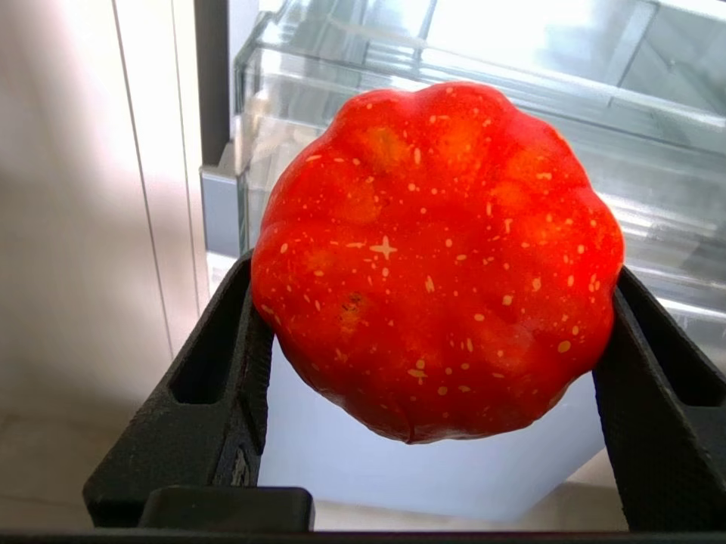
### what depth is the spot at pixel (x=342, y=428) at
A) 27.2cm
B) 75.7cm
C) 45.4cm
B)

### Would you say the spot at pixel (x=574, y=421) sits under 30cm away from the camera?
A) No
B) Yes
A)

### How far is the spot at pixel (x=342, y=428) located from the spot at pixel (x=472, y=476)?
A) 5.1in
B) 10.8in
B)

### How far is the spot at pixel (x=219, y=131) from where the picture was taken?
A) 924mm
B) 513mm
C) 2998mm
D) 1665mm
B)

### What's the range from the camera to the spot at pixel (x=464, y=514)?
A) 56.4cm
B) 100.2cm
B)

